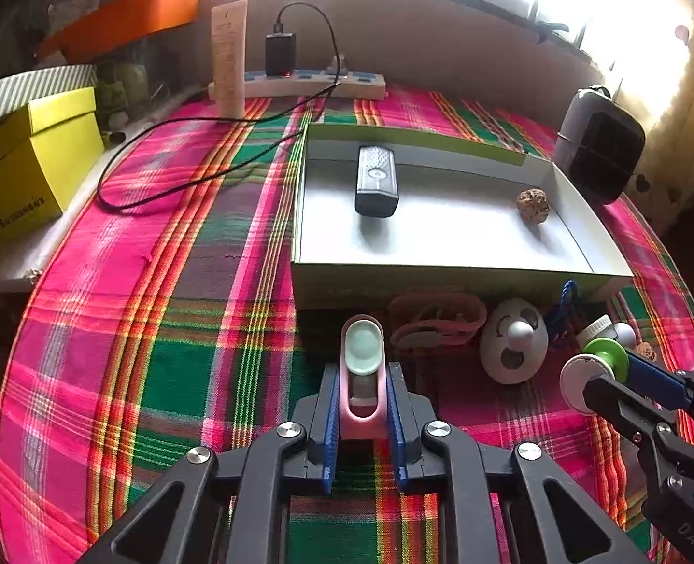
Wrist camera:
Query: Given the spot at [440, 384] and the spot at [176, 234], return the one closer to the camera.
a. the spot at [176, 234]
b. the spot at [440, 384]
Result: b. the spot at [440, 384]
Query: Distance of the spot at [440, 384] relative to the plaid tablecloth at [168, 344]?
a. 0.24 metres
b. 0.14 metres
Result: b. 0.14 metres
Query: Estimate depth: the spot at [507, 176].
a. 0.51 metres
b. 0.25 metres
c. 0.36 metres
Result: b. 0.25 metres
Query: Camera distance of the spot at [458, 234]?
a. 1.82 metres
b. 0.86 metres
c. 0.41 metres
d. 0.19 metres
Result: d. 0.19 metres
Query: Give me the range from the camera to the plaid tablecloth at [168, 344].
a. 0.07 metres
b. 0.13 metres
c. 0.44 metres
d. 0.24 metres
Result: b. 0.13 metres
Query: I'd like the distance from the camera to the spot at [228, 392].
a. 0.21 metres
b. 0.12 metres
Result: b. 0.12 metres
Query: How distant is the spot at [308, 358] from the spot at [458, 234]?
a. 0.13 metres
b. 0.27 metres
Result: a. 0.13 metres
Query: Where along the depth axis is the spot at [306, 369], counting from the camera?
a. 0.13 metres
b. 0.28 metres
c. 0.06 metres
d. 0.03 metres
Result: a. 0.13 metres
